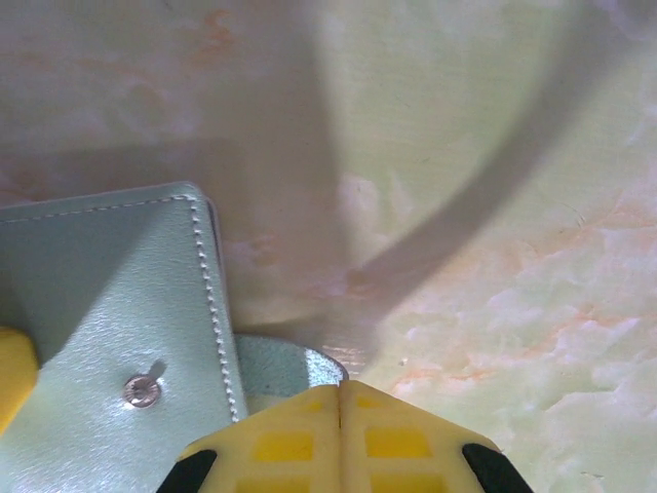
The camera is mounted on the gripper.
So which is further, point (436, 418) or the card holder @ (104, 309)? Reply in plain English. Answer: That would be the card holder @ (104, 309).
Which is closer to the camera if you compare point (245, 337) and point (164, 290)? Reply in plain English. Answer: Point (164, 290) is nearer.
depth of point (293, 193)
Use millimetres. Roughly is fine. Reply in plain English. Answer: Its depth is about 114 millimeters.
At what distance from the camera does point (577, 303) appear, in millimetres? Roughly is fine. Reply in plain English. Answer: 133 millimeters, roughly.
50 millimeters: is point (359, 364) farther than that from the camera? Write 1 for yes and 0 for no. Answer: 1
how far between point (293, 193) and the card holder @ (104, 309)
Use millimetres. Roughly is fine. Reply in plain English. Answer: Around 58 millimeters, point to point.
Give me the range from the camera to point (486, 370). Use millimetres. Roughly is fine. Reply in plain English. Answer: I'd estimate 136 millimeters.
